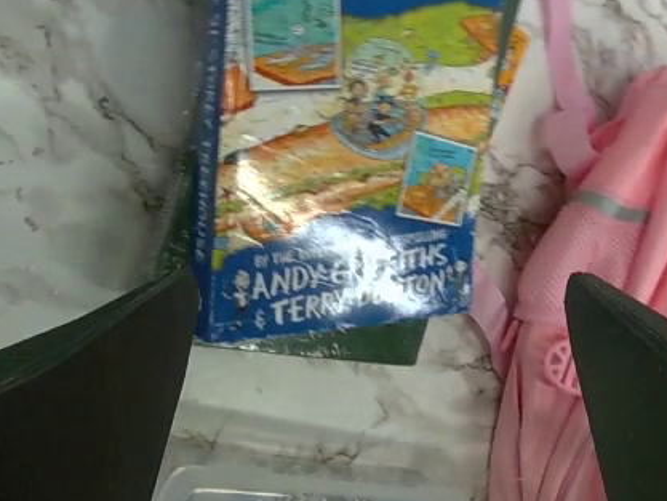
farther from viewpoint point (411, 448) vs point (45, 205):
point (411, 448)
point (306, 92) distance to camera:
23.9 cm
estimated 3D distance, point (306, 92) to point (103, 460):
16.2 cm
